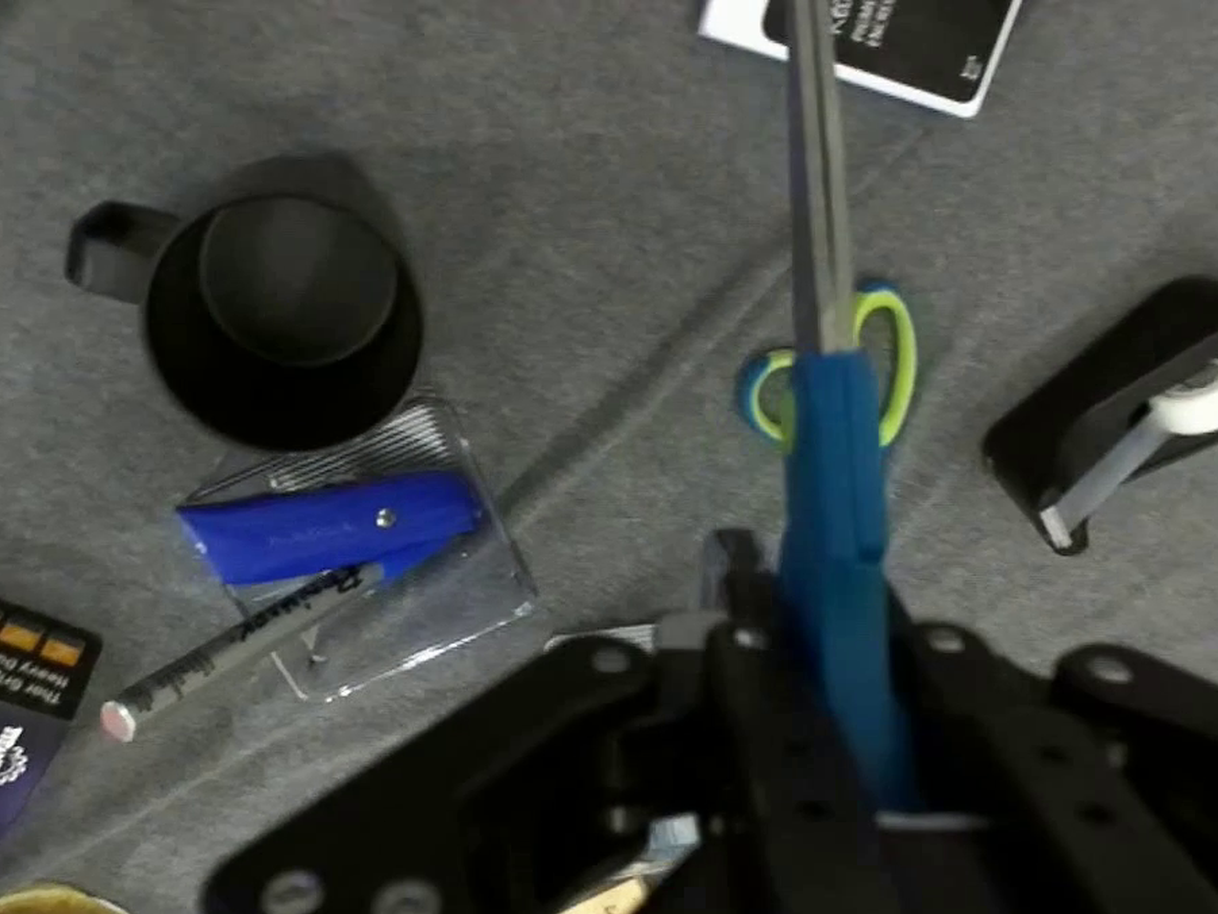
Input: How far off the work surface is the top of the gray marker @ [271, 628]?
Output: The top of the gray marker @ [271, 628] is 13.2 centimeters above the work surface.
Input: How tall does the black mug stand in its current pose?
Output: In this pose, the height of the black mug is 9.6 centimeters.
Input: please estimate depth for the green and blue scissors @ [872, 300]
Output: The camera is separated from the green and blue scissors @ [872, 300] by 43.8 centimeters.
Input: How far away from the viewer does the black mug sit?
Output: The photo places the black mug at a depth of 36.9 centimeters.
